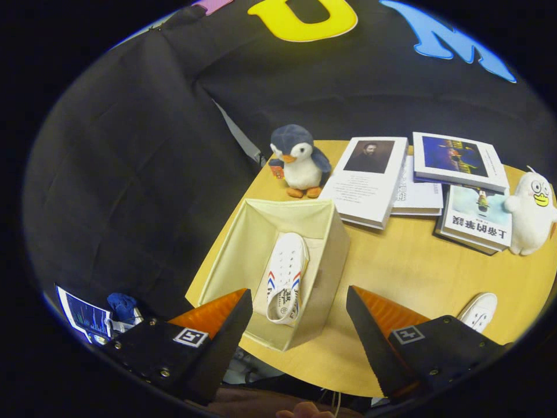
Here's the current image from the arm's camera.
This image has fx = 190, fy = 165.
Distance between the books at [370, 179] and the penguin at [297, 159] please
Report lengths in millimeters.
175
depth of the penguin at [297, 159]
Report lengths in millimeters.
433
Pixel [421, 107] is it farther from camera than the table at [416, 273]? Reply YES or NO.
YES.
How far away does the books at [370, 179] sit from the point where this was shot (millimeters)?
375
